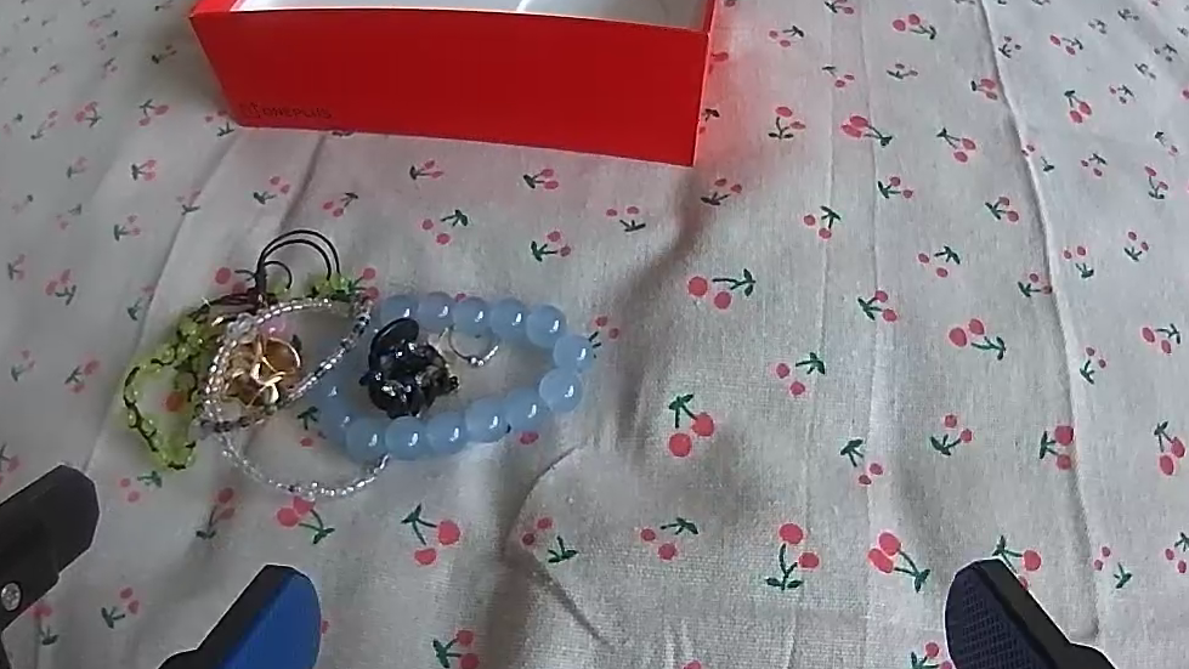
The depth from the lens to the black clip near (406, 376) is 19.6 centimeters.
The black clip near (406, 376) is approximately 2.4 centimeters in width.
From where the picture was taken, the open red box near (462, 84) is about 22.1 centimeters away.
